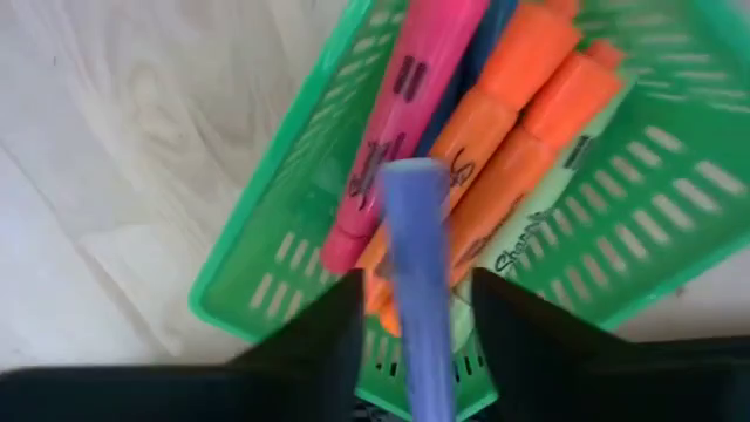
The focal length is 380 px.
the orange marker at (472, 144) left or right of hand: right
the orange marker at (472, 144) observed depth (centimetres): 9.9
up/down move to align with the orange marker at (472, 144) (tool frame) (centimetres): up: 3.9
